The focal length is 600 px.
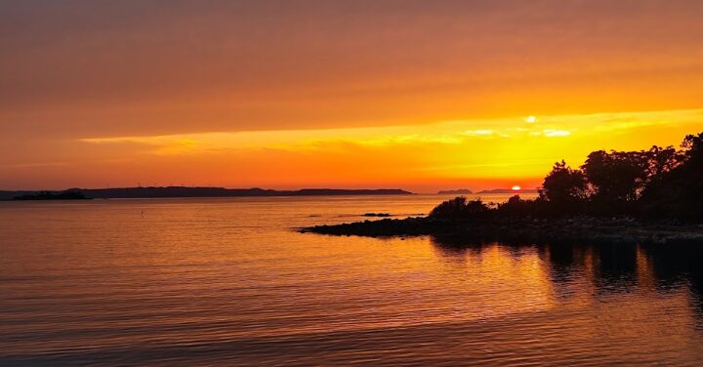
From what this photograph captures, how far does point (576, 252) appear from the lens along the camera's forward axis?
62.2 metres

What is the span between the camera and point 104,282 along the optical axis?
143 feet

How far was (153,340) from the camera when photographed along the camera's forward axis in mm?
25906

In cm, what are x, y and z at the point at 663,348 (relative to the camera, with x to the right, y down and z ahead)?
(1258, 668, 2419)

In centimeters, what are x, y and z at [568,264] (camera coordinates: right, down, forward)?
(1916, 710, 5288)

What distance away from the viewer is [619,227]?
7944 centimetres

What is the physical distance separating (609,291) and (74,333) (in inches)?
1224

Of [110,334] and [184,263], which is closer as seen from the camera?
[110,334]

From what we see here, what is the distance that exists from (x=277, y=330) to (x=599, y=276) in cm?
2774

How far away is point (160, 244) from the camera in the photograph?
3110 inches

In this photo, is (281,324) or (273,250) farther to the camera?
(273,250)

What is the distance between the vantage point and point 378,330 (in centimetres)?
2745

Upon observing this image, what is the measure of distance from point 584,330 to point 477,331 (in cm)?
490

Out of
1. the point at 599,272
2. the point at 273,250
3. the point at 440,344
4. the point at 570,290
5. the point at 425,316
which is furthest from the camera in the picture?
the point at 273,250

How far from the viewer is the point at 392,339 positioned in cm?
2581

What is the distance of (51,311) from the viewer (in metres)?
32.2

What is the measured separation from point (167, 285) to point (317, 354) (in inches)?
872

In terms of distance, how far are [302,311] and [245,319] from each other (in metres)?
3.19

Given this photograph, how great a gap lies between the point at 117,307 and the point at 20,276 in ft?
61.4

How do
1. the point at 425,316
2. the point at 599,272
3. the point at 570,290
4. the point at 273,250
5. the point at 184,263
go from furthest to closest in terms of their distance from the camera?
1. the point at 273,250
2. the point at 184,263
3. the point at 599,272
4. the point at 570,290
5. the point at 425,316

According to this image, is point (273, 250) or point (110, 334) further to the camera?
point (273, 250)

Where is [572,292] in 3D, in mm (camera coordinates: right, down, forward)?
(14049, 6916, 38094)

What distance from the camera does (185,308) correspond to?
108 ft
